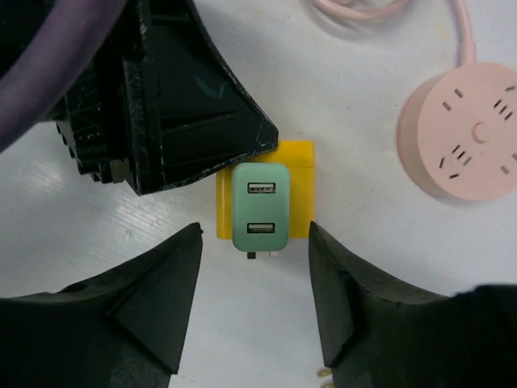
Does the adapter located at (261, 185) lie more than 4 centimeters from the gripper's line of approach?
1) No
2) Yes
1)
Is the yellow cube socket offset to the left relative to the end effector?
1) No
2) Yes
1)
